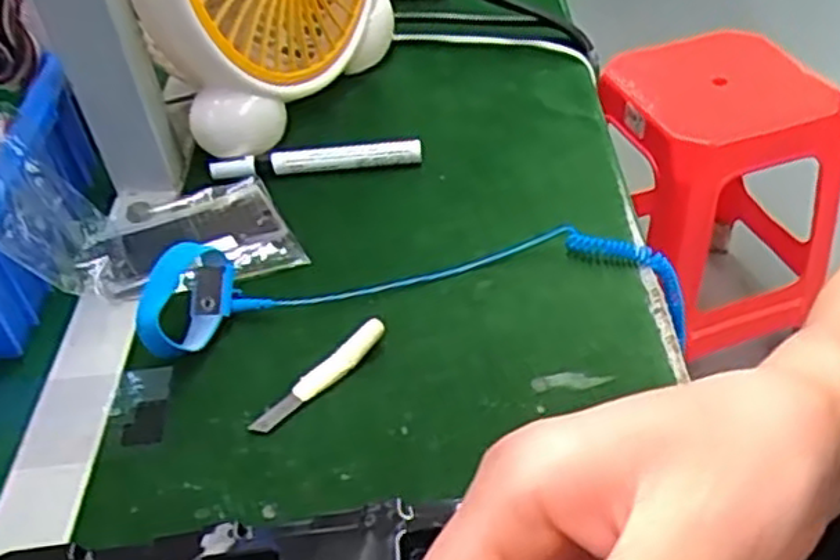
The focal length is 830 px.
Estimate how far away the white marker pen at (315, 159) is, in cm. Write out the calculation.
Edge pixels: (208, 170), (421, 151)
Real size parallel to the image plane: about 14.8 cm
Apparent size = sqrt((421 - 208)^2 + (170 - 151)^2) = 214 px
Depth = focal length * real size / apparent size = 830 * 14.8 / 214 = 57.4 cm
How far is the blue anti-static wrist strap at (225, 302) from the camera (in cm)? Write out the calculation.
Edge pixels: (141, 299), (679, 285)
Real size parallel to the image plane: about 30.4 cm
Apparent size = sqrt((679 - 141)^2 + (299 - 285)^2) = 538 px
Depth = focal length * real size / apparent size = 830 * 30.4 / 538 = 46.9 cm
